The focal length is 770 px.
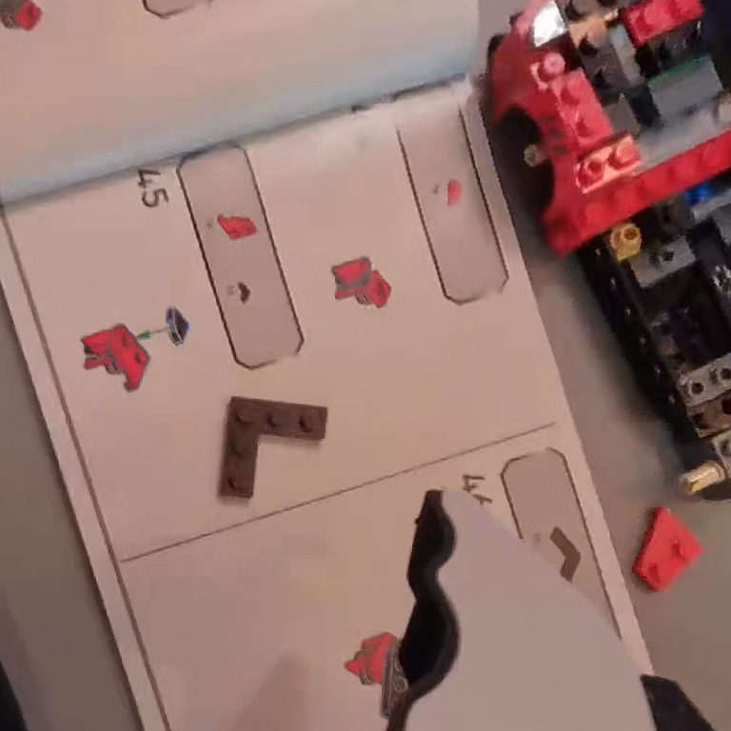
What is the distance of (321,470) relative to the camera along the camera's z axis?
19.3 cm

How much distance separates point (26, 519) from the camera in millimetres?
172

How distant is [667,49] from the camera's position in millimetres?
210

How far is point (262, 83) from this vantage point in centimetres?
20.0

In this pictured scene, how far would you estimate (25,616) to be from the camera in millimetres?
166

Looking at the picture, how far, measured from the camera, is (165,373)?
0.19m
